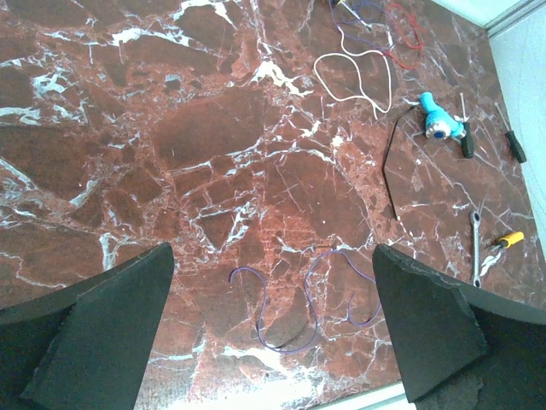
- the point at [324, 170] observed depth: 44.5cm
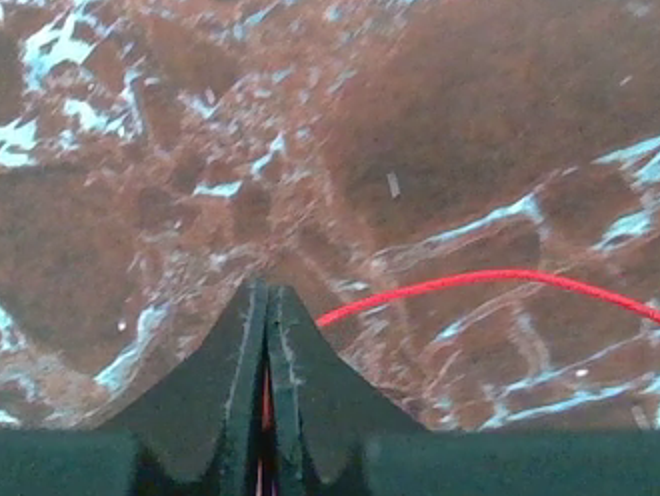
- the point at [513, 421] observed depth: 22.0cm
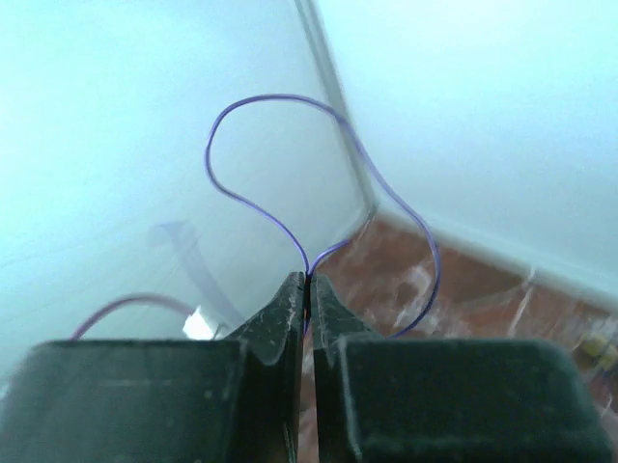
- the point at [356, 197] observed depth: 100.4cm
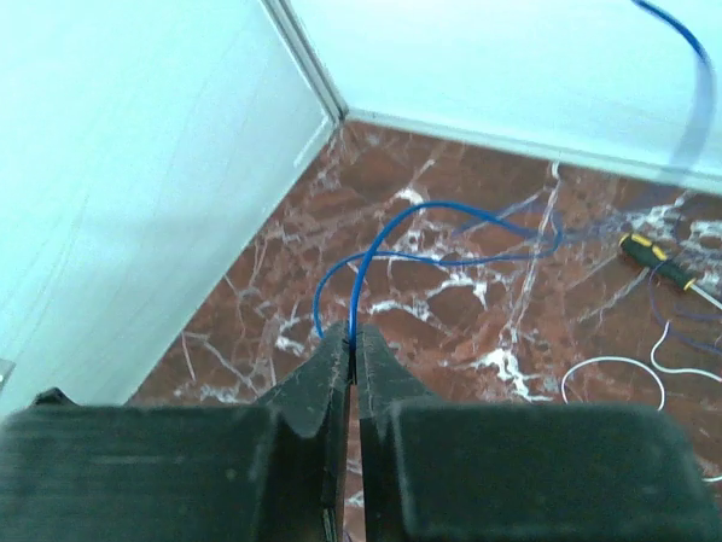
- the point at [268, 209] observed depth: 85.9cm
